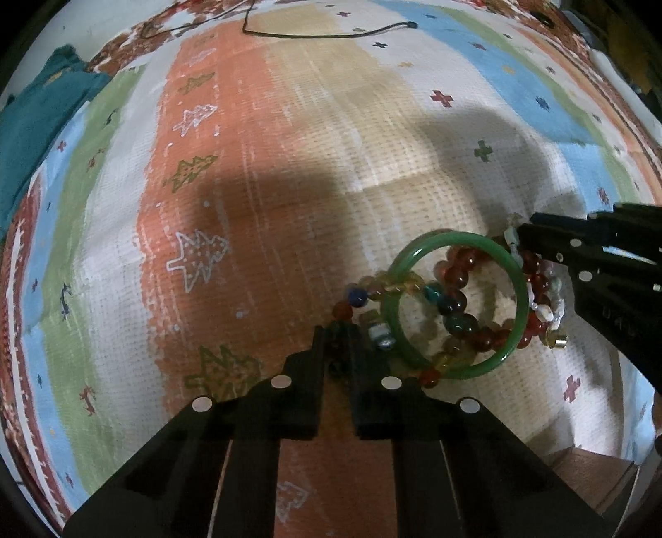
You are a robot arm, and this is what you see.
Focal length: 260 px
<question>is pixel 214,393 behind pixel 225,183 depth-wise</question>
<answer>No.</answer>
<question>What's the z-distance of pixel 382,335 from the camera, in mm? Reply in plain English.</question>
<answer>In camera coordinates, pixel 382,335 has a depth of 113 millimeters.</answer>
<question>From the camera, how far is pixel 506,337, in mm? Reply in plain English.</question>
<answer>The z-distance from the camera to pixel 506,337 is 102 millimeters.</answer>
